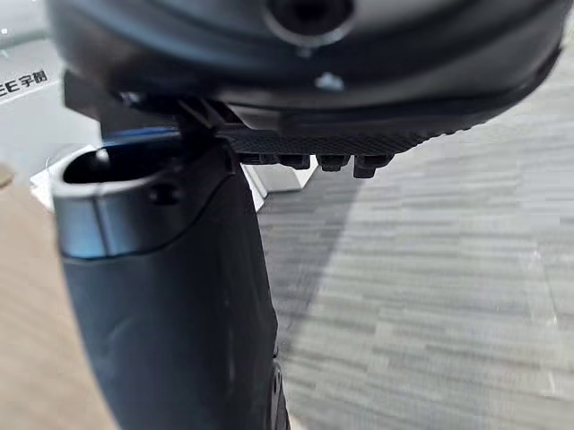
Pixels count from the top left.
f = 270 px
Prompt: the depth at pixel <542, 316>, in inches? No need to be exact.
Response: 29 inches.

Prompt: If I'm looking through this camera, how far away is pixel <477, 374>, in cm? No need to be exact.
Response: 70 centimeters.

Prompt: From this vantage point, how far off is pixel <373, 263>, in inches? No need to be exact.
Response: 44 inches.

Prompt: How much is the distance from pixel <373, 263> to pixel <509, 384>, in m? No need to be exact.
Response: 0.54 meters.

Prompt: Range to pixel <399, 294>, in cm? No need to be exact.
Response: 96 centimeters.

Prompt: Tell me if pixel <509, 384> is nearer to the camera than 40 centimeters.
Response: Nope.

